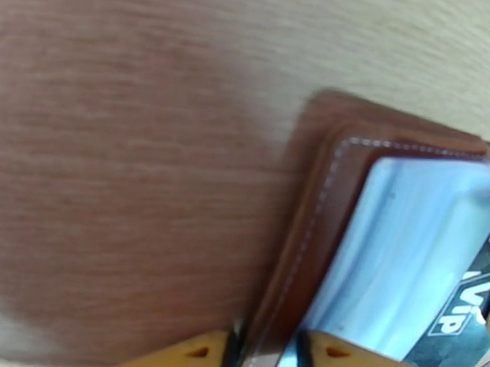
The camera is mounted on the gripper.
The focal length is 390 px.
How far do I shift left or right to line up with the brown card holder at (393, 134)?
=> Right: 1.0 in.
How deep is the brown card holder relative to the fingertips, in the gripper's pointing direction?
=> 0.4 in.
